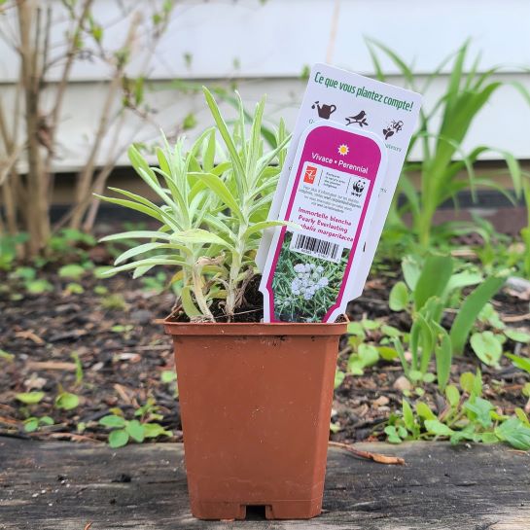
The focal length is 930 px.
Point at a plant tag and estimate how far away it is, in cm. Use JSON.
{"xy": [361, 121], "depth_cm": 45.8}
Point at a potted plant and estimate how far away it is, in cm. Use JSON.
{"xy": [224, 329], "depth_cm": 45.8}
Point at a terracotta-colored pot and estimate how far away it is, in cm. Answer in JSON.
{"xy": [256, 415], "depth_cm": 47.2}
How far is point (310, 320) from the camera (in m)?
0.47
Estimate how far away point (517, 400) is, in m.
0.63
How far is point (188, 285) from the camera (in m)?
0.48
